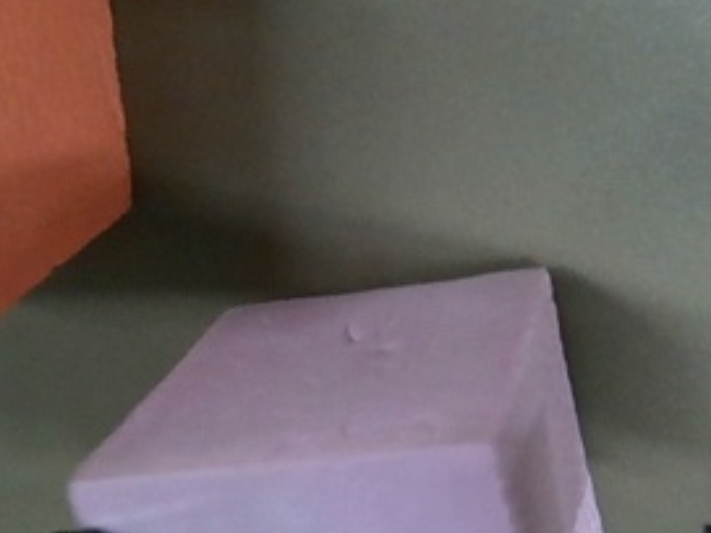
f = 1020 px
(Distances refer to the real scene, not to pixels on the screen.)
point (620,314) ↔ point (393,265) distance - 43 mm
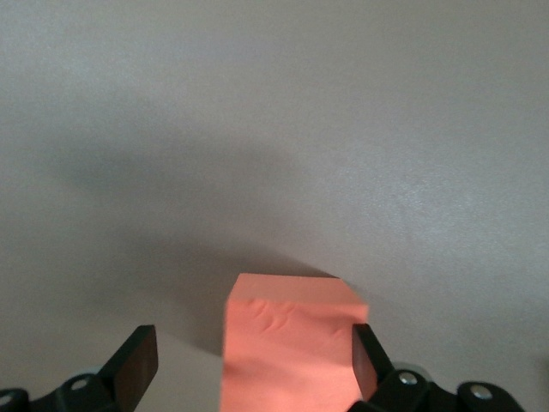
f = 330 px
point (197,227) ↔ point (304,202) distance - 66 mm
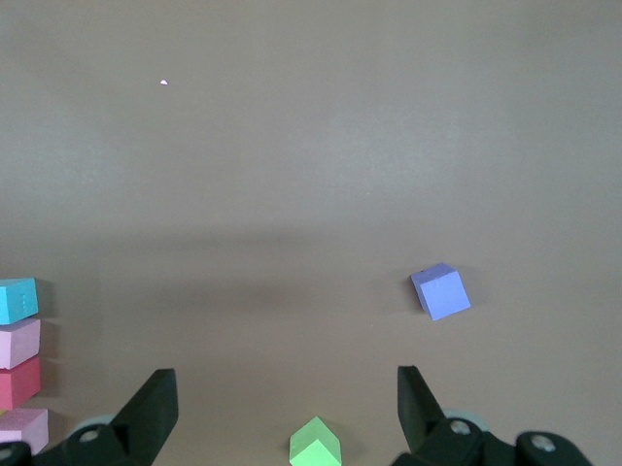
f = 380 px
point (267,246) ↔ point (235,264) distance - 60 mm
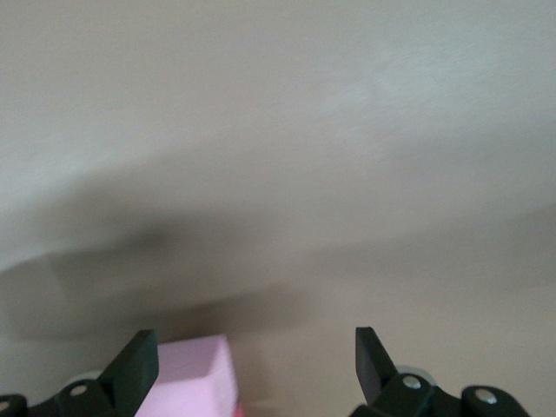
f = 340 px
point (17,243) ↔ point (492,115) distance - 404 mm
